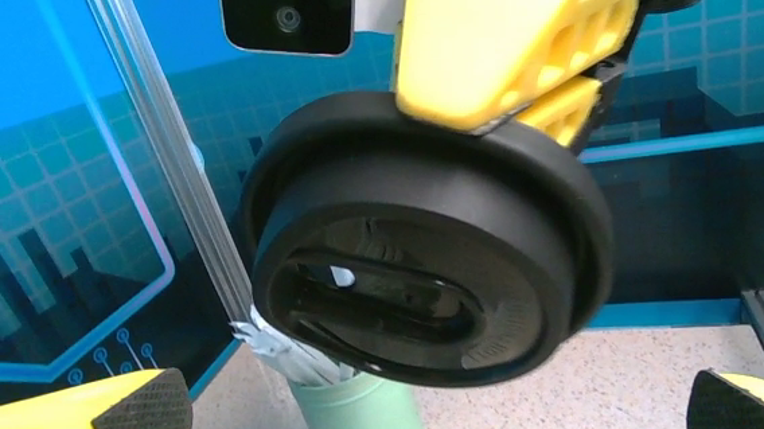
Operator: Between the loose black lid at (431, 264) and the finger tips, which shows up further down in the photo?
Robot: The finger tips.
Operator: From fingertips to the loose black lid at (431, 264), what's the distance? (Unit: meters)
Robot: 0.026 m.
